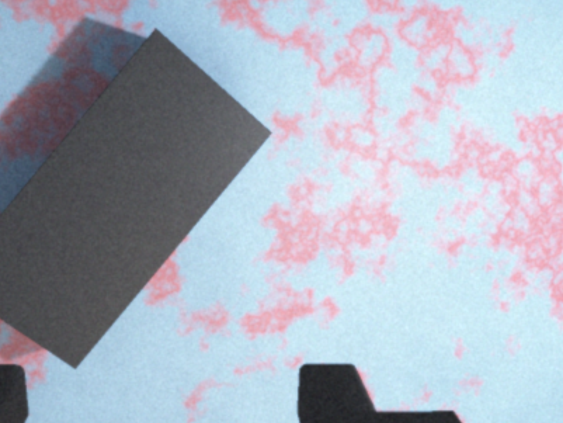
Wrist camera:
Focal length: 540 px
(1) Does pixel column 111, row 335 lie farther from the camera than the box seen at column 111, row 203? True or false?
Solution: true
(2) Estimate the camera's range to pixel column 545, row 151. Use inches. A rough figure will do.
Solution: around 21 inches
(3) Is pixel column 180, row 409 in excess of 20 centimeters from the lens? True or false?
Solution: true
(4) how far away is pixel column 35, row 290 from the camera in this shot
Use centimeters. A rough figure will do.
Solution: around 35 centimeters
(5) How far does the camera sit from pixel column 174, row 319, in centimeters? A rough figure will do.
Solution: around 45 centimeters
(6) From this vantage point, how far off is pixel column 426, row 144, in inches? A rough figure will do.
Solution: around 19 inches
